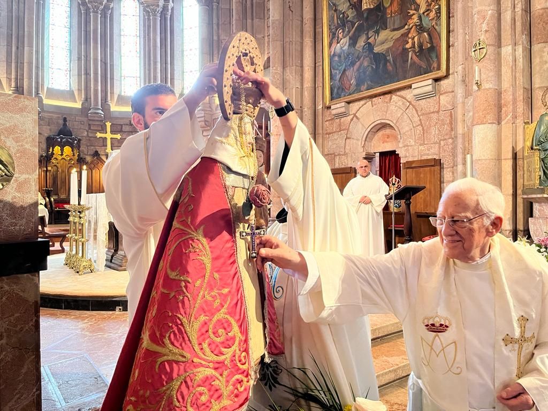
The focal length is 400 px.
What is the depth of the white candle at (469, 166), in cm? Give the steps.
Endpoints: (469, 153), (469, 177)
True size ≈ 23.8 cm
Size in pixels = 177 - 153 = 24 px
Distance from the camera = focal length * true size / size in pixels = 400 * 23.8 / 24 = 396.7 cm
